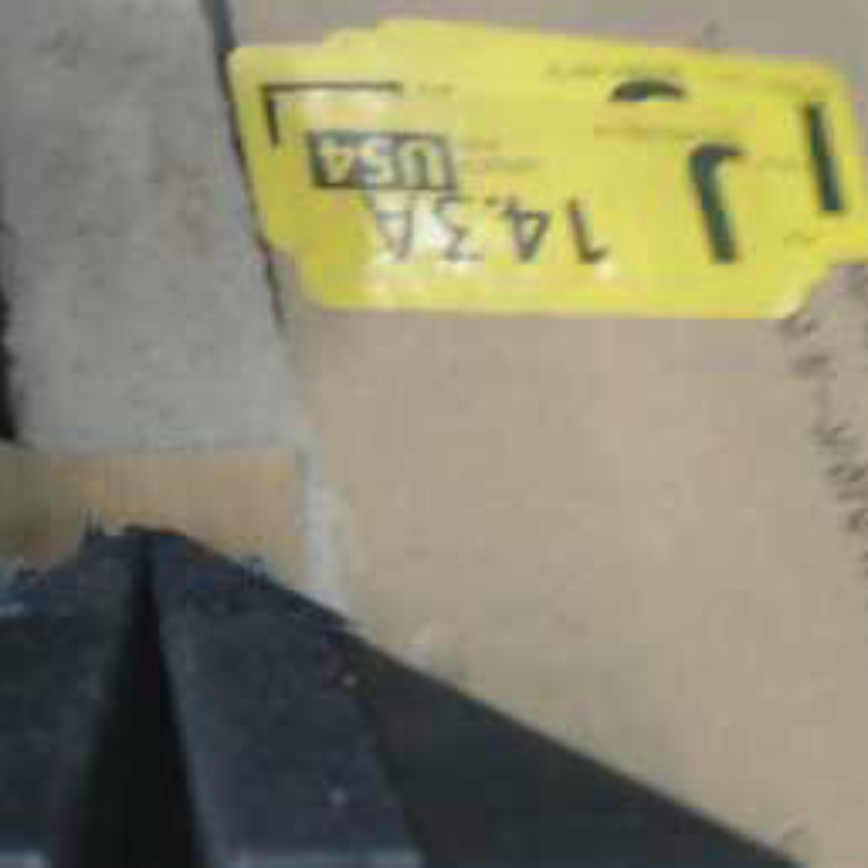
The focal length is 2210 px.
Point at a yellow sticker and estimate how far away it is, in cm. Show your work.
Position in the image: (442, 167)
Endpoints: (249, 161), (866, 177)
Size in the image = sqrt((866 - 249)^2 + (177 - 161)^2) = 617 px
Actual size: about 6.1 cm
Depth = focal length * actual size / size in the image = 2210 * 6.1 / 617 = 21.8 cm
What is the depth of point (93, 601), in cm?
13.6
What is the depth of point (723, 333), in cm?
20.0
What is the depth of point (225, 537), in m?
0.17
